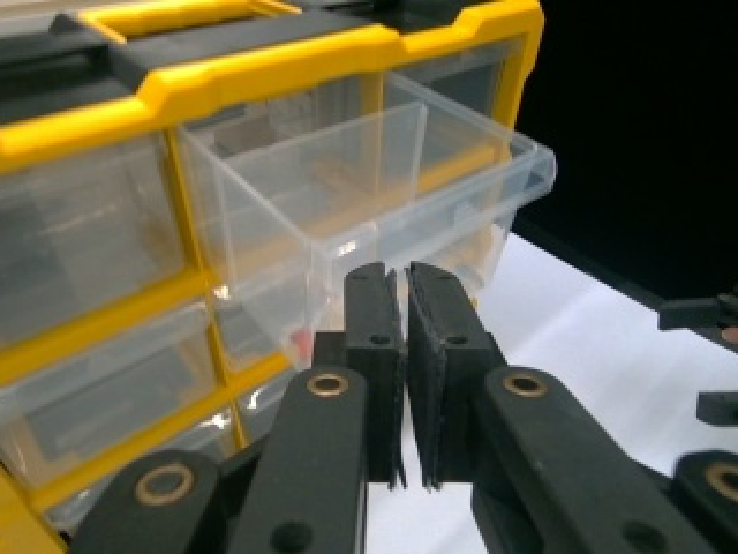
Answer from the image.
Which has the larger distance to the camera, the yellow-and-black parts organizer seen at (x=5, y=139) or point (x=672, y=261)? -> Point (x=672, y=261), by depth.
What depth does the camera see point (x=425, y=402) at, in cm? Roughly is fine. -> Estimated at 8 cm.
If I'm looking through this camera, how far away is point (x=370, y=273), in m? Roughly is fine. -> Somewhere near 0.11 m.
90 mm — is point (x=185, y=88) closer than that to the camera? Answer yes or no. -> no
